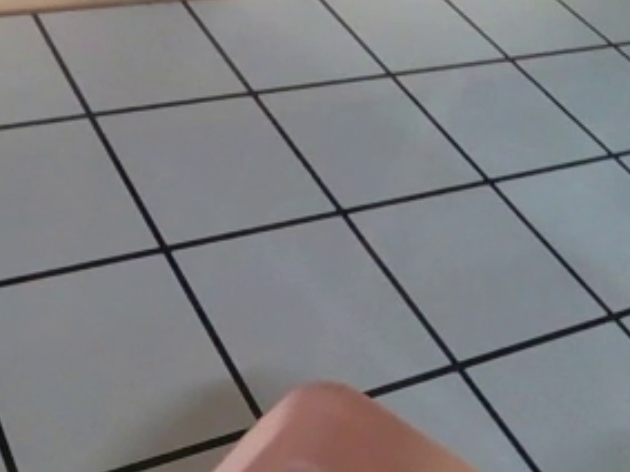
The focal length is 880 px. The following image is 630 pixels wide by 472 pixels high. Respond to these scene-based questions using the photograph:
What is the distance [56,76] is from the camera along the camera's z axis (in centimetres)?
47.1

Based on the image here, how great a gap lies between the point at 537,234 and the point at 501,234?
2.2 centimetres

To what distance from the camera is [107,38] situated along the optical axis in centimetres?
51.0

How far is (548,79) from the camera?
61.2 cm

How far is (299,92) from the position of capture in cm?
52.3

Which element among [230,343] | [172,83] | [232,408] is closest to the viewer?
[232,408]

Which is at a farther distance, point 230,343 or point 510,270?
point 510,270

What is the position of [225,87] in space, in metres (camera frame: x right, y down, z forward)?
(-0.052, -0.085, 0.507)

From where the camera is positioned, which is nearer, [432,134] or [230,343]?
[230,343]

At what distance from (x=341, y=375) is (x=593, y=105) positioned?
1.013ft

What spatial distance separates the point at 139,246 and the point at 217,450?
0.359 ft

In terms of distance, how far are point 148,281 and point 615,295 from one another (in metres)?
0.239

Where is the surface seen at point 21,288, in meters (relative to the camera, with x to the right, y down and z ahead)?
(-0.126, 0.023, 0.364)

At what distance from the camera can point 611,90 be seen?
62.4 cm

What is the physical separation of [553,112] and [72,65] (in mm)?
301

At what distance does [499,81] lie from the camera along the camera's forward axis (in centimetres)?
59.3

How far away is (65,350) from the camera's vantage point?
0.349 meters

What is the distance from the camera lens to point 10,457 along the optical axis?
310 millimetres

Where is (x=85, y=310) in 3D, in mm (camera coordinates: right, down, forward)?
(-98, 32, 367)

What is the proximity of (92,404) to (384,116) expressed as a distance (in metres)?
0.267

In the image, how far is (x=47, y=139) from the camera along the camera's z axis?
17.12 inches

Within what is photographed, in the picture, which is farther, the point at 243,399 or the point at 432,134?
the point at 432,134

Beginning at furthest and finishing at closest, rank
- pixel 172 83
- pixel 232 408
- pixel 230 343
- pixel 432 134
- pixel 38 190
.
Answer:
pixel 432 134 → pixel 172 83 → pixel 38 190 → pixel 230 343 → pixel 232 408
